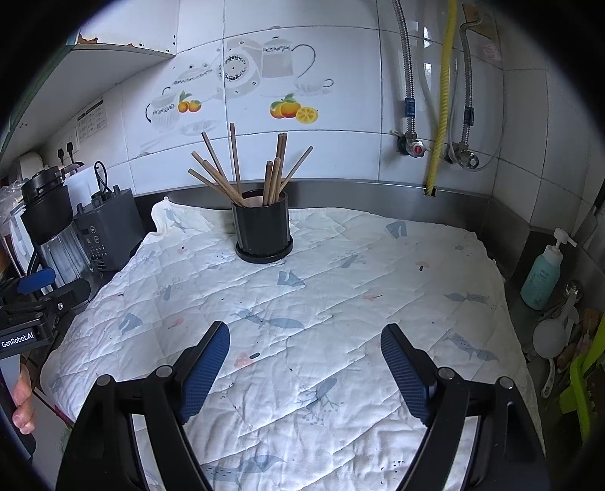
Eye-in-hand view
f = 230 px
Pixel <304, 423> lies at roughly 7.5 inches from the camera.
Comparing pixel <323, 342> with pixel <349, 171>, the object at greater depth is pixel <349, 171>.
In the comparison between pixel <297, 352> and pixel <402, 74>, the closer to the camera is pixel <297, 352>.
The distance between the lens and pixel <254, 298> is 13.7 inches.
The distance between the camera and pixel <273, 142> comes out to 17.9 inches.
